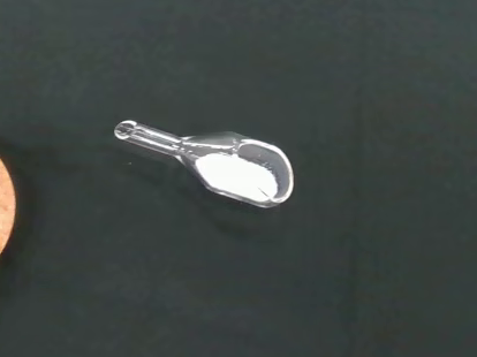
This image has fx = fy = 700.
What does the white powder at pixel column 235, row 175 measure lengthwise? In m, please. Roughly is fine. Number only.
0.05

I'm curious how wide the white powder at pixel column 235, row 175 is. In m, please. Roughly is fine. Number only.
0.02

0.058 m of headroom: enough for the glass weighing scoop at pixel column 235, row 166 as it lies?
Yes.

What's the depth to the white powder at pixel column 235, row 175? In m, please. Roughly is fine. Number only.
0.40

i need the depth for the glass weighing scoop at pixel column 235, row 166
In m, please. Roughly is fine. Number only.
0.40

